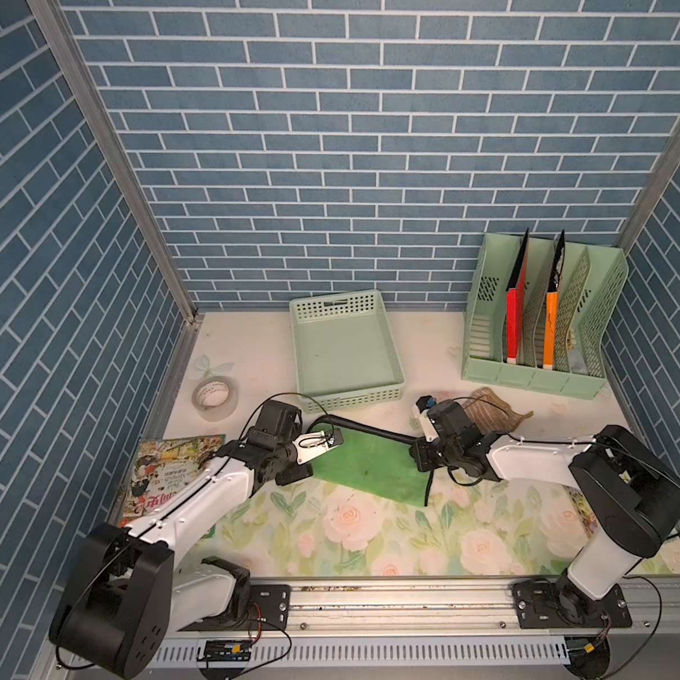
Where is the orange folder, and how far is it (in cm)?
(553, 293), 84.9 cm
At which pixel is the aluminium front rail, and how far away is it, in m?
(464, 629), 0.735 m
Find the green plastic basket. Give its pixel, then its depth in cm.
(345, 356), 112.7 cm
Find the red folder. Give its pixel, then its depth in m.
(514, 298), 0.880 m
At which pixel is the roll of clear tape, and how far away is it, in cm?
(216, 399), 103.0 cm
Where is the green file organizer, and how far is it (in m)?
(547, 307), 0.864 m
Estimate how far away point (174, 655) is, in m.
0.71
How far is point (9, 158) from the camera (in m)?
0.65
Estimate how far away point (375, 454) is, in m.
0.94
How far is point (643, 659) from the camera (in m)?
0.70
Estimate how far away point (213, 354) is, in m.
1.14
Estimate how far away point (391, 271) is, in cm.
116.0
